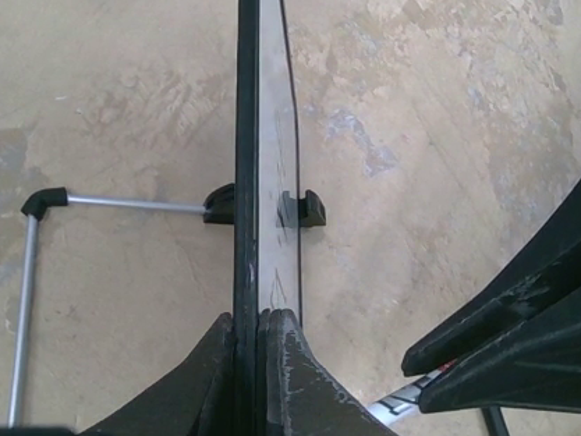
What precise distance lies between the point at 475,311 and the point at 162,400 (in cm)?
16.2

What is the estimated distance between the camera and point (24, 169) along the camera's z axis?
1.082 feet

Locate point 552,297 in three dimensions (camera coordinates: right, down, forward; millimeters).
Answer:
(96, 29, 218)

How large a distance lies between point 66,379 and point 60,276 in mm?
54

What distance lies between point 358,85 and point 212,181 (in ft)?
0.447

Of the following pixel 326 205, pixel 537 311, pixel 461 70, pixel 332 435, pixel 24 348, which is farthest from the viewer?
pixel 461 70

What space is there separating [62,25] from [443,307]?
0.301 meters

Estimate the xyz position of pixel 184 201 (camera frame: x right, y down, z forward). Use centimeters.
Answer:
(-6.3, -1.0, 35.6)

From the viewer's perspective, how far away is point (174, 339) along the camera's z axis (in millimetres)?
329

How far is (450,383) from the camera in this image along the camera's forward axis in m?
0.214

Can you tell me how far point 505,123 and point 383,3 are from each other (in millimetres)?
133

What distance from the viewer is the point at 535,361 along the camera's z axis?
207 mm

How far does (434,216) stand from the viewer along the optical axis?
0.416 meters

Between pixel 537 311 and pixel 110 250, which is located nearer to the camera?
pixel 537 311

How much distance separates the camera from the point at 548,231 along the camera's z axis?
0.218m

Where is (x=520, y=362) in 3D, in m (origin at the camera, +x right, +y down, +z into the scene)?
(0.080, 0.051, 0.208)

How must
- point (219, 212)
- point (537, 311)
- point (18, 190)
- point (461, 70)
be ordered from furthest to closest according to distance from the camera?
point (461, 70)
point (219, 212)
point (18, 190)
point (537, 311)

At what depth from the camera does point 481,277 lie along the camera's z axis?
1.361 ft

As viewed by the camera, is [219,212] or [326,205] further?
[326,205]

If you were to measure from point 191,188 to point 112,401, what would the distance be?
0.421 feet

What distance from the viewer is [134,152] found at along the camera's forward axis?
35.5 centimetres

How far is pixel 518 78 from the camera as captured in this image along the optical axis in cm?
49.0
